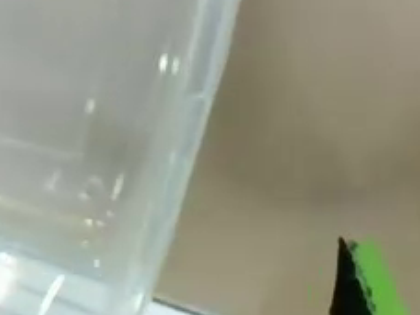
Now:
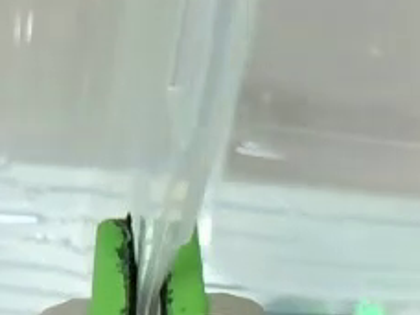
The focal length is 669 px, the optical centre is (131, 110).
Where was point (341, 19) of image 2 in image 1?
out of view
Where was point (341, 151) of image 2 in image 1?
out of view
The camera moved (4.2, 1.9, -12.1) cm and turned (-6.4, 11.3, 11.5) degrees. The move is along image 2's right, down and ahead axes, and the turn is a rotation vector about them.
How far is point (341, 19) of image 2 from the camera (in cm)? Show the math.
In image 1: out of view, so can't triangulate
Estimated depth ≈ 37.0 cm
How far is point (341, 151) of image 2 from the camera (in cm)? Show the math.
In image 1: out of view, so can't triangulate
Estimated depth ≈ 40.5 cm
